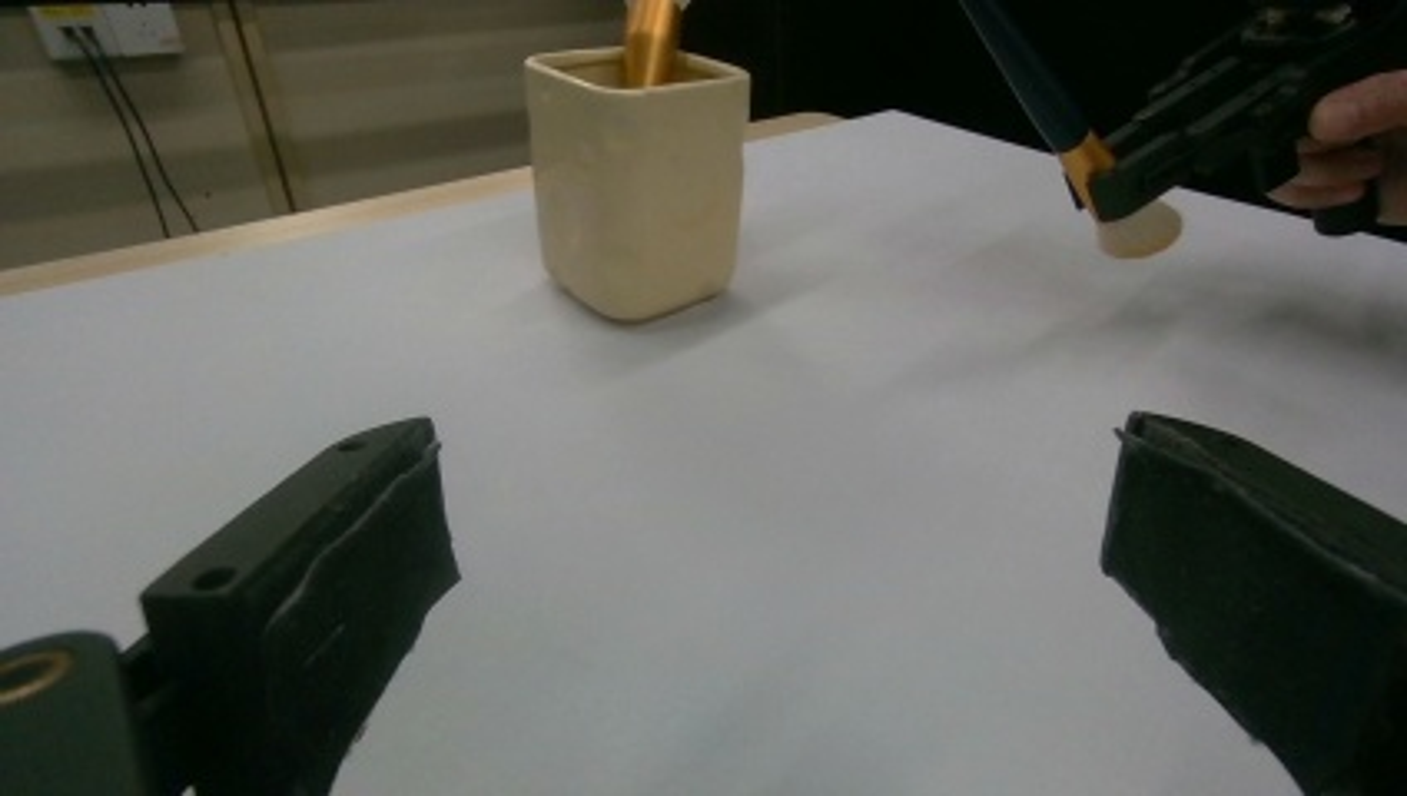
With a barrier placed midway between the held brush at (x=1063, y=114) and the cup at (x=642, y=177), which side of it in the image, left or right, would the arm reach to grab the cup at (x=642, y=177)?
=> Left.
Which side of the cup at (x=642, y=177), right or left in the camera view, faces away from the held brush at (x=1063, y=114)?
=> Left.
